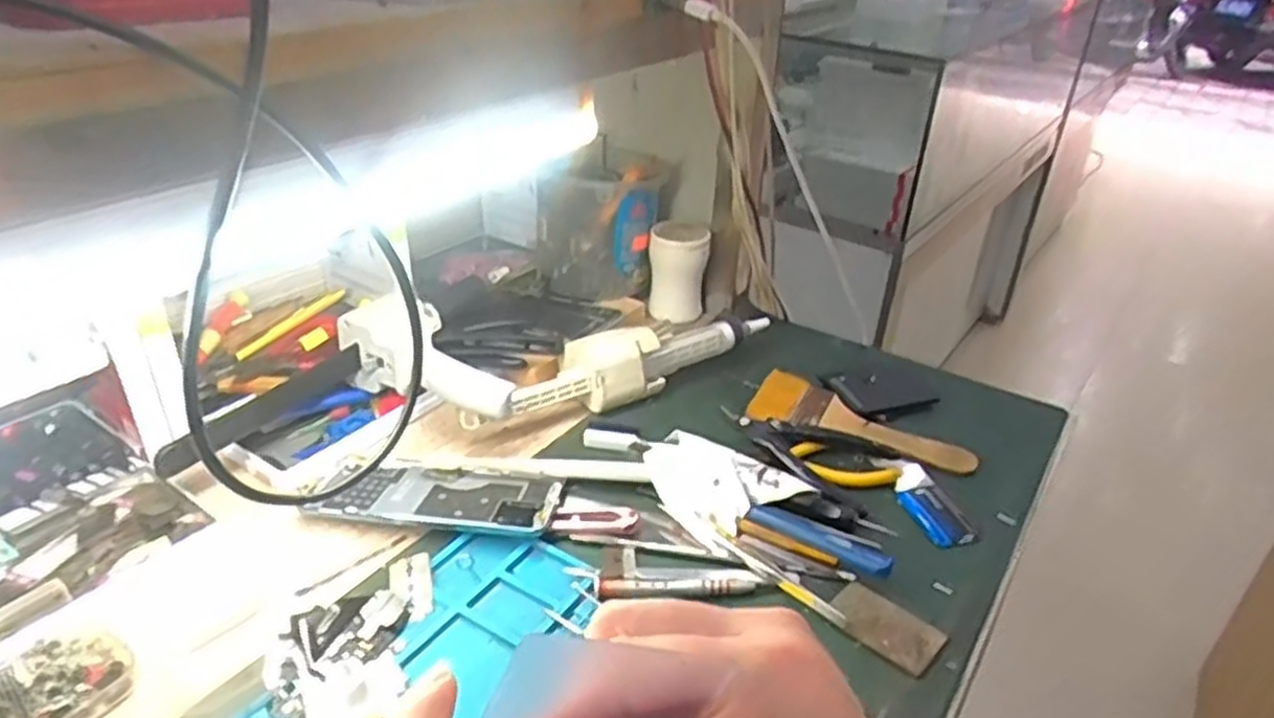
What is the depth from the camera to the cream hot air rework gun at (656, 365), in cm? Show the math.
Edges: (511, 415), (732, 319)
Physical size across the view ~ 19.1 cm
Apparent size = sqrt((732 - 511)**2 + (415 - 319)**2) = 241 px
Focal length ~ 820 px
Depth = focal length * physical size / apparent size = 820 * 19.1 / 241 = 65.0 cm
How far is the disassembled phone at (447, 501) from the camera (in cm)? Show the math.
Edges: (304, 506), (548, 524)
Physical size across the view ~ 15.8 cm
Apparent size = sqrt((548 - 304)**2 + (524 - 506)**2) = 245 px
Depth = focal length * physical size / apparent size = 820 * 15.8 / 245 = 52.9 cm
